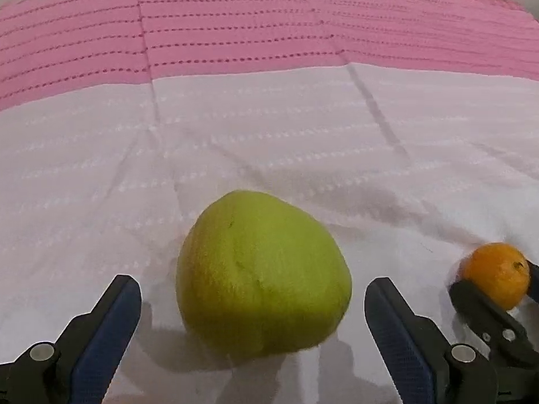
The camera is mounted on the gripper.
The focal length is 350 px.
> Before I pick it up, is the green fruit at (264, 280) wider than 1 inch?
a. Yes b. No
a.
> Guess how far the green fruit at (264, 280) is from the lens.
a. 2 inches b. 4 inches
b.
